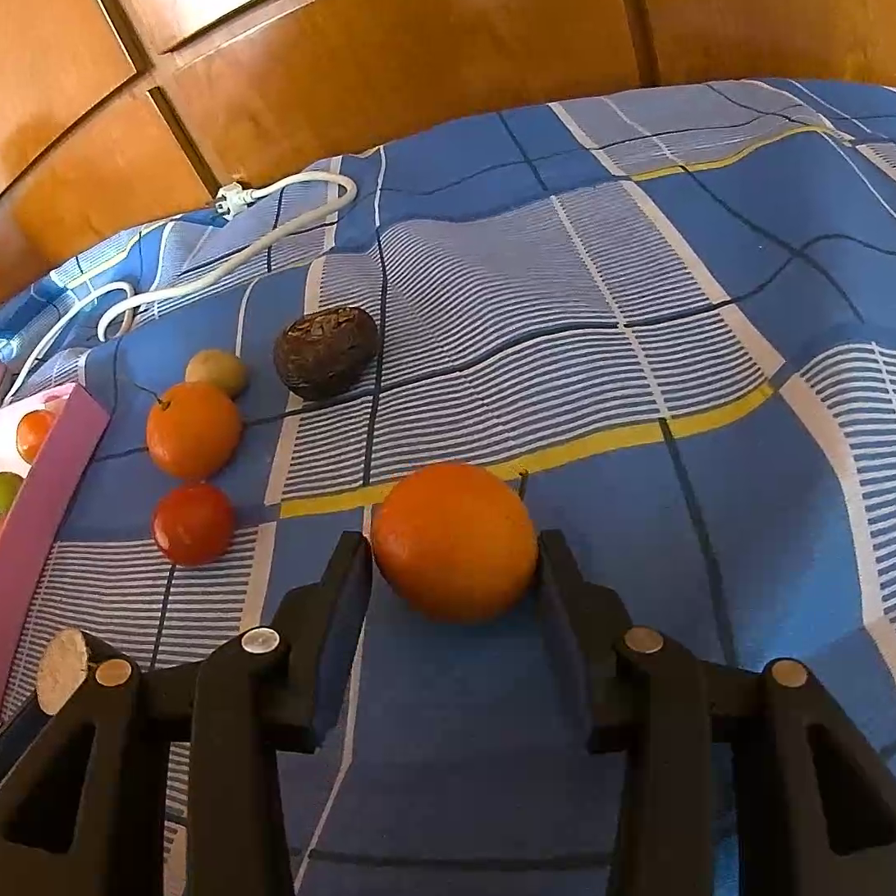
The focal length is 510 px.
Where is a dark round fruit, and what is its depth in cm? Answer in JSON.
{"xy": [322, 353], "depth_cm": 18.5}
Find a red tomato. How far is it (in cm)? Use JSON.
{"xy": [194, 516], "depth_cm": 14.9}
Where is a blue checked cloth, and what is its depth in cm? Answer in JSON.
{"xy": [791, 345], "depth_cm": 13.3}
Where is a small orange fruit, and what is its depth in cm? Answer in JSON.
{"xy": [34, 427], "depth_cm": 21.5}
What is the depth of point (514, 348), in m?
0.178
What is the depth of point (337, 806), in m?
0.092
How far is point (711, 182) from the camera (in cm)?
21.2
